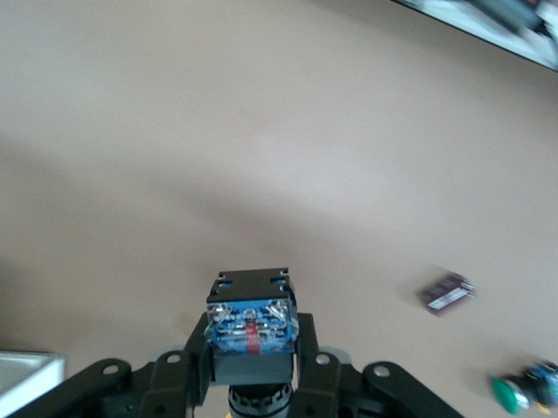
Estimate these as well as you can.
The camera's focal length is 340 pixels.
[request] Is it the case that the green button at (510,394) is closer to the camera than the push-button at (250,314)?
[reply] No.
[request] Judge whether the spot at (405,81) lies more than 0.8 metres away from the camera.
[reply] No.
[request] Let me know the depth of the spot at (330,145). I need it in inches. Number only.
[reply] 16
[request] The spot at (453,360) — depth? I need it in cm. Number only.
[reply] 41
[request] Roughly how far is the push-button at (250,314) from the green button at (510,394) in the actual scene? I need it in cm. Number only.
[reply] 41
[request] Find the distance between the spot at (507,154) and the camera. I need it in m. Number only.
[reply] 0.39
